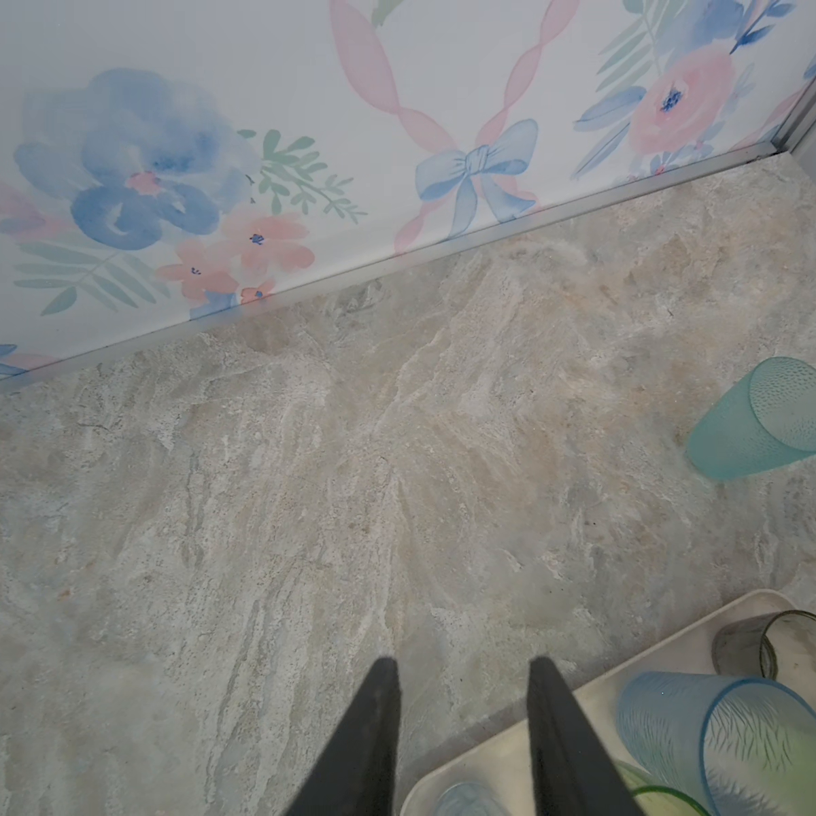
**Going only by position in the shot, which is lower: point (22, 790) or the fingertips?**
point (22, 790)

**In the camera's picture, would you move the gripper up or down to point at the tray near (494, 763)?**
down

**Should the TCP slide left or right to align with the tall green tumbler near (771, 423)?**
right

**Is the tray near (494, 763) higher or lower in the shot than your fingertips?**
lower

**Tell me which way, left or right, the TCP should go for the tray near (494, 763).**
right

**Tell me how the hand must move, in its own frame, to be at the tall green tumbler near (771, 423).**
24.1 cm to the right; 8.2 cm down; 26.0 cm forward

